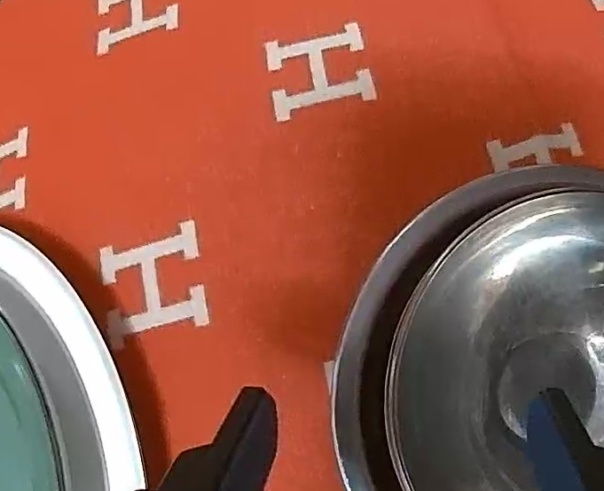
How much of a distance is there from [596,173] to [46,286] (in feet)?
0.687

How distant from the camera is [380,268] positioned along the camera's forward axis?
160 millimetres

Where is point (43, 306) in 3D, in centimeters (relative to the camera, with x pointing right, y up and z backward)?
(-10.6, -2.3, -20.4)

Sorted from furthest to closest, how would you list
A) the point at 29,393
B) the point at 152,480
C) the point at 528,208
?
the point at 152,480 > the point at 29,393 > the point at 528,208

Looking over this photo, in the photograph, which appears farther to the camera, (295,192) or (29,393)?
(295,192)

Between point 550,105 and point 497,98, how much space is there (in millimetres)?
25

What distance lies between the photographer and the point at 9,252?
213 millimetres

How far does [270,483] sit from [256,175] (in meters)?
0.124

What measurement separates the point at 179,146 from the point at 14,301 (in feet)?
0.320

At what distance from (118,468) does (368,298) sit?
11.4 centimetres

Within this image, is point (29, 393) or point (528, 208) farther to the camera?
point (29, 393)

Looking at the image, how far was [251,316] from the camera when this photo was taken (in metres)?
0.213

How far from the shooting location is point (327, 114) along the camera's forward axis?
0.762ft

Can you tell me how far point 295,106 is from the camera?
0.235 metres

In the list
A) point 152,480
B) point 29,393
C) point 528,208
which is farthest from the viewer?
point 152,480

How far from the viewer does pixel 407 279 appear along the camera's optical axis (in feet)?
0.510

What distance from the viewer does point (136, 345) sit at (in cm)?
21.5

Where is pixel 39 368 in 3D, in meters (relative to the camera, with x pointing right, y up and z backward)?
(-0.102, -0.045, -0.188)

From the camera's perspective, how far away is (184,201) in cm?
22.9

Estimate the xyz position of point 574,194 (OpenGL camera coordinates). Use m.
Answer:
(0.079, 0.016, -0.147)

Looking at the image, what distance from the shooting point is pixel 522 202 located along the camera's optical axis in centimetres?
14.8

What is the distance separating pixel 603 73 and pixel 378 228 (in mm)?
136
